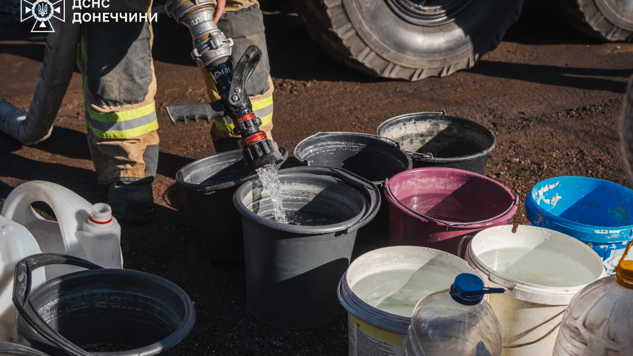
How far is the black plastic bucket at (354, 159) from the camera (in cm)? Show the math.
Edge pixels: (304, 139), (411, 168)
Real span ≈ 30.2 cm
Span in pixels = √((411 - 304)² + (168 - 139)²) = 111 px
Focal length ≈ 1360 px
Depth = focal length × real span / span in pixels = 1360 × 30.2 / 111 = 370.0 cm
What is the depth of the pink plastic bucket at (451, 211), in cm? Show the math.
Edge pixels: (383, 189), (516, 210)
Real span ≈ 34.5 cm
Span in pixels = √((516 - 383)² + (210 - 189)²) = 135 px
Depth = focal length × real span / span in pixels = 1360 × 34.5 / 135 = 347.6 cm
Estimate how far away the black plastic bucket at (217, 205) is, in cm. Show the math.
Edge pixels: (201, 159), (242, 260)
Real span ≈ 28.3 cm
Span in pixels = √((242 - 201)² + (260 - 159)²) = 109 px
Depth = focal length × real span / span in pixels = 1360 × 28.3 / 109 = 353.1 cm
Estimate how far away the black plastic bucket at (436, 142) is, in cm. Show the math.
Edge pixels: (376, 133), (495, 145)
Real span ≈ 33.5 cm
Span in pixels = √((495 - 376)² + (145 - 133)²) = 120 px
Depth = focal length × real span / span in pixels = 1360 × 33.5 / 120 = 379.7 cm
